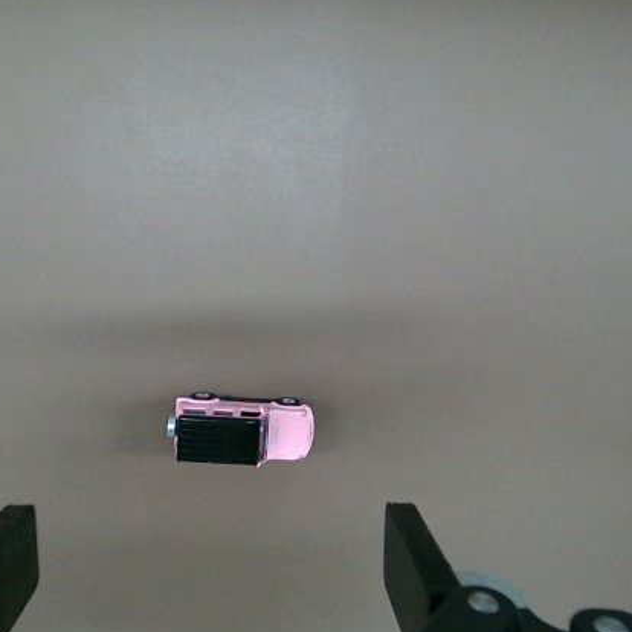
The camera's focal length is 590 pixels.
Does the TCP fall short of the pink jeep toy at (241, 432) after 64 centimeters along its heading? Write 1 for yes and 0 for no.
0
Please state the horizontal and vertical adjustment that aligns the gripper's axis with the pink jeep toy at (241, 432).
right by 0.4 centimeters, down by 8.5 centimeters
